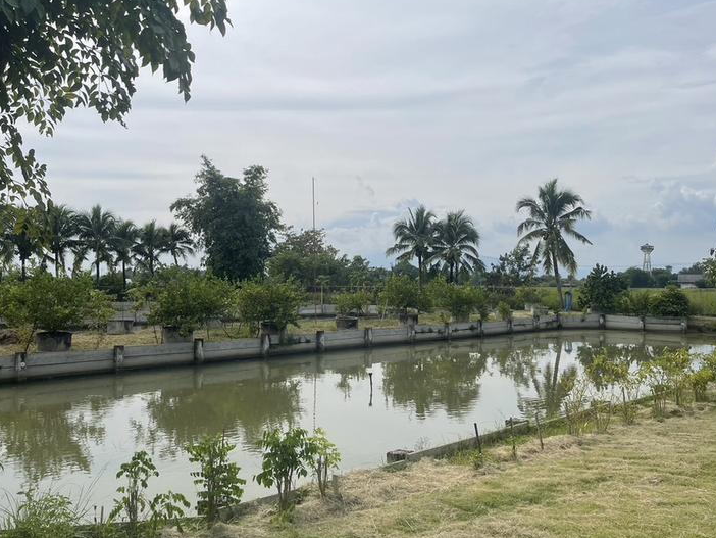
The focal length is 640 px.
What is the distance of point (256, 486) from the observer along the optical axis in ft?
21.3

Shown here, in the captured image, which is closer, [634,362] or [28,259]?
[634,362]

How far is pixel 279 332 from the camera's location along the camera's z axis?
2075 centimetres

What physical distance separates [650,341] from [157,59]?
2596cm

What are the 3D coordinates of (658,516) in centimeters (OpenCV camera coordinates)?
(199, 164, 428)

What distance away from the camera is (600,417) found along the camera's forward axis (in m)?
8.34

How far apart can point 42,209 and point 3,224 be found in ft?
0.98

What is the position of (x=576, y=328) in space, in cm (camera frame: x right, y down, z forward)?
(1065, 290, 3152)

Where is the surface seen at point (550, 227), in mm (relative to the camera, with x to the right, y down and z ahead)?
(10160, -2199, 34272)

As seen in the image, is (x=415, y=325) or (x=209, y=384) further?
(x=415, y=325)

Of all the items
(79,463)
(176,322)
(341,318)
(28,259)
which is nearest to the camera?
(79,463)

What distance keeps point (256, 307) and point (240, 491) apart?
16.4m

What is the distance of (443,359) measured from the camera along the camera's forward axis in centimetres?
2009

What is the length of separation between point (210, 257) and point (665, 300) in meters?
21.9

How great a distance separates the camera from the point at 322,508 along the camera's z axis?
471 cm

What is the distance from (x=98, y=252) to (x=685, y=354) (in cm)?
3252

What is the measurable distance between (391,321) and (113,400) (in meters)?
18.1

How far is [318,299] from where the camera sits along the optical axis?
36659mm

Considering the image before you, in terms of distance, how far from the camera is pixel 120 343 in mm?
18779

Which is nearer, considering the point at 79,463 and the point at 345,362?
the point at 79,463

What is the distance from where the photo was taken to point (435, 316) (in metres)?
31.5

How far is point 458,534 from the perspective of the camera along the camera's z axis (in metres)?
3.94

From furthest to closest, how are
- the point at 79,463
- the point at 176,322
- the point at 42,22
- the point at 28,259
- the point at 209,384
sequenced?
the point at 28,259, the point at 176,322, the point at 209,384, the point at 79,463, the point at 42,22
